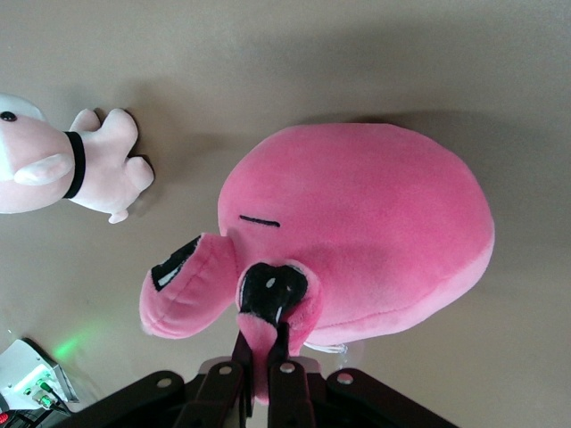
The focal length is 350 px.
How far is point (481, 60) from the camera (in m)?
0.23
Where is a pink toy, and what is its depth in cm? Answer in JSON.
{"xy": [358, 226], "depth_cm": 17.5}
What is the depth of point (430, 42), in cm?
24.1
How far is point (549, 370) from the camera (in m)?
0.31
